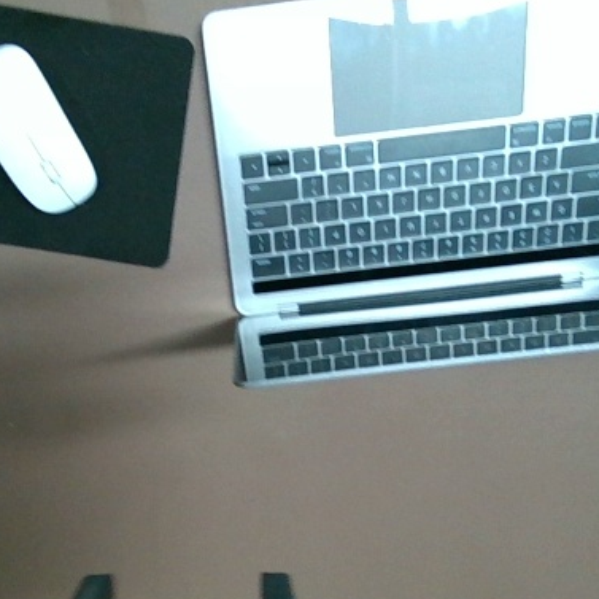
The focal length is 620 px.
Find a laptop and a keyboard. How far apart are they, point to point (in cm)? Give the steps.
Laptop: at (431, 146), depth ≈ 44.1 cm
Keyboard: at (498, 194), depth ≈ 45.2 cm
Offset in the image plane ≈ 6.2 cm
Depth offset = 45.2 - 44.1 = 1.1 cm
Straight-line distance = sqrt(offset in the image plane^2 + depth offset^2) = sqrt(6.2^2 + 1.1^2) = 6.3 cm
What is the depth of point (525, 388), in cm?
51.2
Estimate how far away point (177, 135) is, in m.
0.44
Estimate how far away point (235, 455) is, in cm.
53.5
